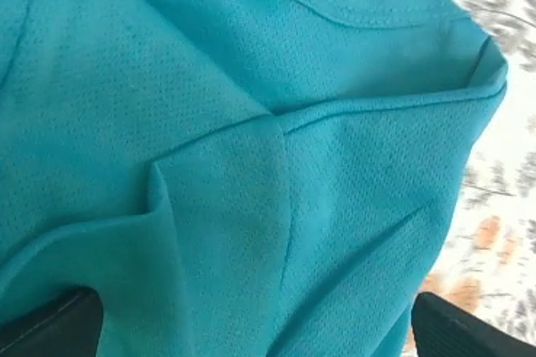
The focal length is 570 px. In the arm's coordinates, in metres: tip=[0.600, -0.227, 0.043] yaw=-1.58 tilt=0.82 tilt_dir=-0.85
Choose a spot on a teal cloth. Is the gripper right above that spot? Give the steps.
Teal cloth: at (74, 81)
Where the gripper would land: (219, 281)
Gap right in the image: about -0.033 m
Gap up in the image: about 0.056 m
Image right, in the arm's axes = (cos(yaw), sin(yaw)) = (cos(-1.58), sin(-1.58)) = (-0.009, -1.000)
Image up, in the arm's axes = (-sin(yaw), cos(yaw)) = (1.000, -0.009)
Move = gap right * image right + gap up * image up = -0.033 * (-0.009, -1.000) + 0.056 * (1.000, -0.009) = (0.056, 0.032) m
New position = tip + move = (0.600, -0.227) + (0.056, 0.032) = (0.656, -0.195) m
Length of the move = sqrt(0.056^2 + 0.032^2) = 0.064 m
Lined up (within 0.02 m)? 0.064 >= 0.02, so no
